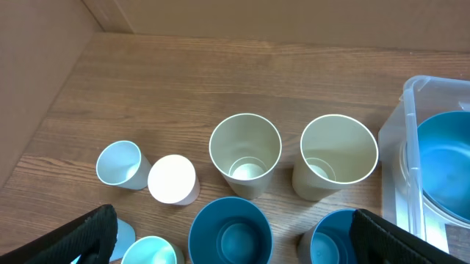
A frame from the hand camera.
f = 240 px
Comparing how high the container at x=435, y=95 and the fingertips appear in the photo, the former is higher.
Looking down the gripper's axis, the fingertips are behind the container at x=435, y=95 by 11.1 inches.
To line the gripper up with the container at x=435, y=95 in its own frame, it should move 12.1 inches right and 1.4 inches down.
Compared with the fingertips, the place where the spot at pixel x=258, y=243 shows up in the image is lower.
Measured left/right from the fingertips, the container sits 12.1 inches right.
